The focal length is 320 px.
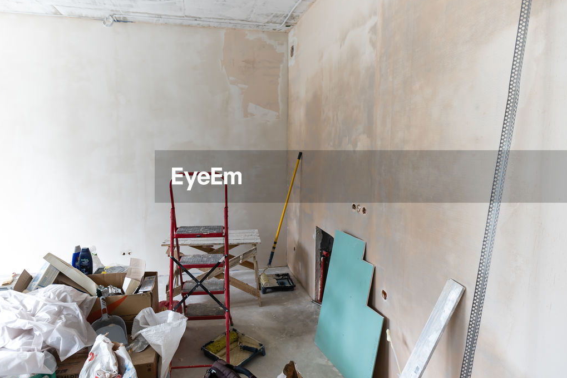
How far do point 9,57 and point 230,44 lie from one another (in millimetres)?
2488

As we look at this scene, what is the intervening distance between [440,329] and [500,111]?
0.95 metres

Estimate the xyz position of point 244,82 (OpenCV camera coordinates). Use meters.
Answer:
(-0.51, -1.36, 4.05)

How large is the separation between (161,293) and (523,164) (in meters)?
3.45

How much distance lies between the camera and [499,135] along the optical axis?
130 centimetres

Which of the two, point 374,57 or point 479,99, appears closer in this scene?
point 479,99

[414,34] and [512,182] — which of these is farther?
[414,34]

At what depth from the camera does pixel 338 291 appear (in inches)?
102

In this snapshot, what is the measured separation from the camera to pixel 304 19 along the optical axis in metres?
3.59

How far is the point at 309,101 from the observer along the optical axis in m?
3.46

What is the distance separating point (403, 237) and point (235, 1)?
2771 millimetres

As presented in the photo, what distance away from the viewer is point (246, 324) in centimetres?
302

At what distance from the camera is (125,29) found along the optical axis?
3.62m

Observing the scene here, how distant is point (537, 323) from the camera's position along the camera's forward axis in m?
1.18

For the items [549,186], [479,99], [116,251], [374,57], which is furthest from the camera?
[116,251]

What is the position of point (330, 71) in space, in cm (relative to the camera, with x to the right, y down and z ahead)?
(41, -105, 289)

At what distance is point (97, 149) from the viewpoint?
3722 millimetres

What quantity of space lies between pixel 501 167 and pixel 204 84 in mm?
3440

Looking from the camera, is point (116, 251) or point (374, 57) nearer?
point (374, 57)

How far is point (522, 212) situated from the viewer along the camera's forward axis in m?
1.22

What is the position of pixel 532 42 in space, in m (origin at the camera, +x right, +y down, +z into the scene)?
(0.84, -0.50, 1.14)

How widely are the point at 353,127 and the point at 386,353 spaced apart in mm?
1547

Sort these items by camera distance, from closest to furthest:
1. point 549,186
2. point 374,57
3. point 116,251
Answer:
point 549,186
point 374,57
point 116,251
